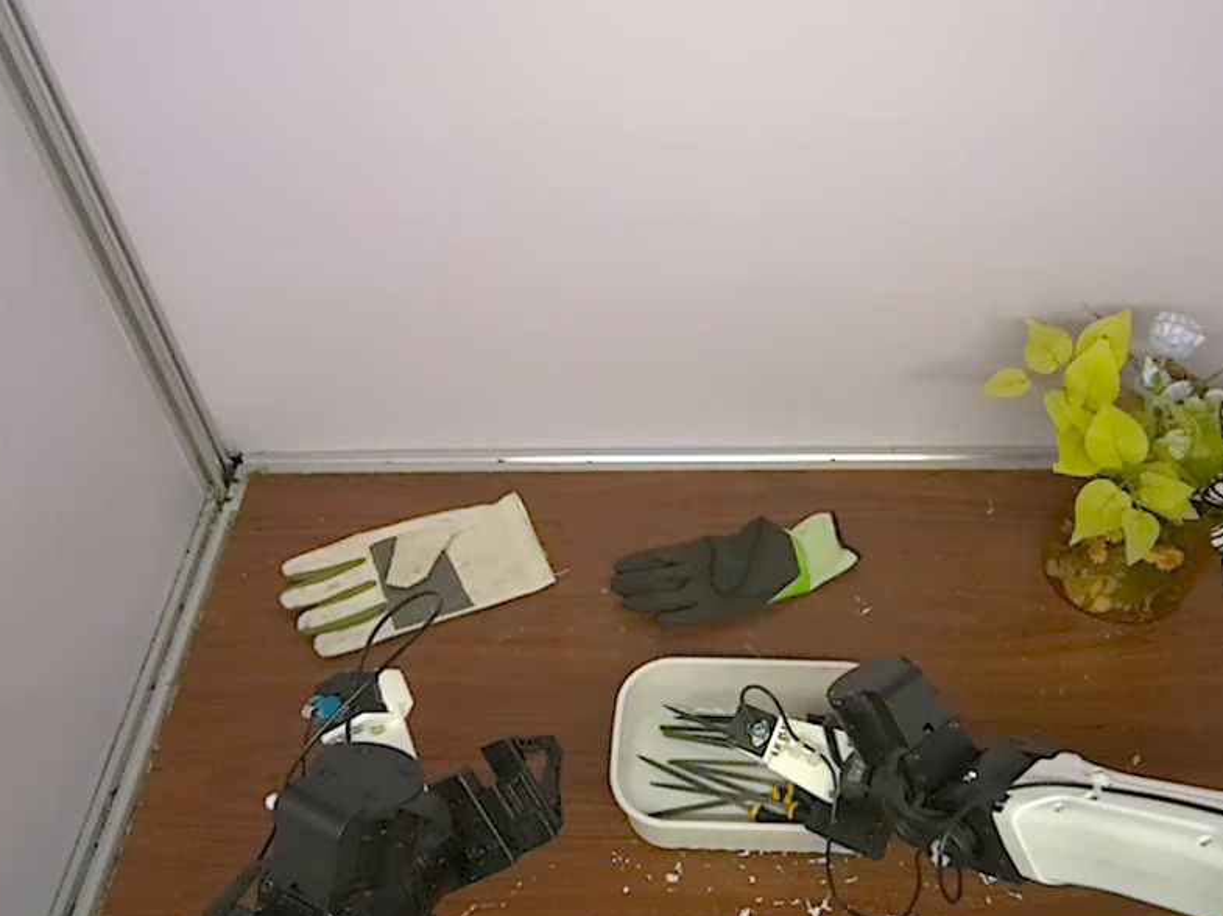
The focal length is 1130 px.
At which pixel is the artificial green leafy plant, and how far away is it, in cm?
(1133, 466), 94.5 cm
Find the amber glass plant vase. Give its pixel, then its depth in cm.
(1094, 575), 109.7 cm
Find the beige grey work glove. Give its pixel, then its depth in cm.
(351, 592), 112.5 cm
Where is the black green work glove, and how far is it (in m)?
(733, 574), 1.127 m
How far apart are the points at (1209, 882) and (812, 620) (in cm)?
60.5
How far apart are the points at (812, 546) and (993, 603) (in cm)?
18.8
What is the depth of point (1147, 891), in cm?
58.5
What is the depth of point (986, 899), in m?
0.923
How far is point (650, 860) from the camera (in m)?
0.944
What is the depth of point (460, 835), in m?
0.662
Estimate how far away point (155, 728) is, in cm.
106.0
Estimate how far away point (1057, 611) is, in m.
1.117
